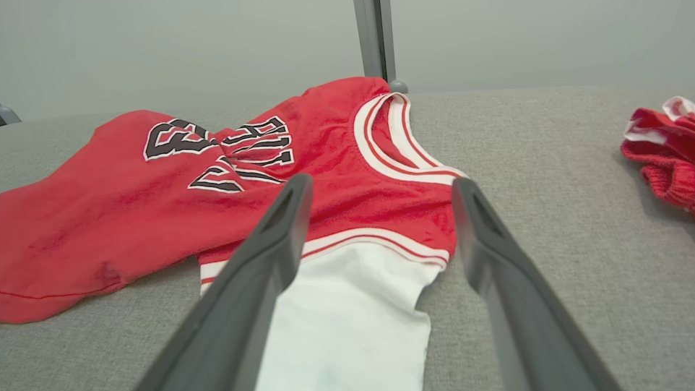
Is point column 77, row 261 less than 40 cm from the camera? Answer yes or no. Yes
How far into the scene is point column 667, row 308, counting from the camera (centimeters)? 17.6 cm
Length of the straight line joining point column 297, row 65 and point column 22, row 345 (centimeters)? 61.5 cm
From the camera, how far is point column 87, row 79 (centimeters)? 87.0 cm
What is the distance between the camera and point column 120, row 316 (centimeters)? 24.0 cm
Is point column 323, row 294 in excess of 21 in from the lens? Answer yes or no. No
